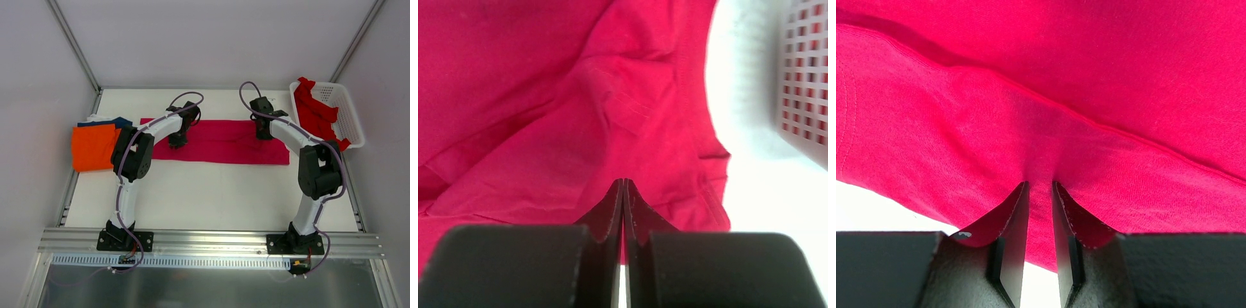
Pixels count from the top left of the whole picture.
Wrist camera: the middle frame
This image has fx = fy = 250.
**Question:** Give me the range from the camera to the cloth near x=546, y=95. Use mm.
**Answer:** It's roughly 182 mm from the lens.

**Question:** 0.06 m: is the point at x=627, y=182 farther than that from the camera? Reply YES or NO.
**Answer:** YES

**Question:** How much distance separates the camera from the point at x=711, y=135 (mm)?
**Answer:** 224 mm or so.

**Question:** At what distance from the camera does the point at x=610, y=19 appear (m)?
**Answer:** I'd say 0.172 m.

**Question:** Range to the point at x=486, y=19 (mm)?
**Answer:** I'd estimate 161 mm.

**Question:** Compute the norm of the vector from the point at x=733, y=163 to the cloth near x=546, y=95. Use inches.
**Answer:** Roughly 7.1 in.

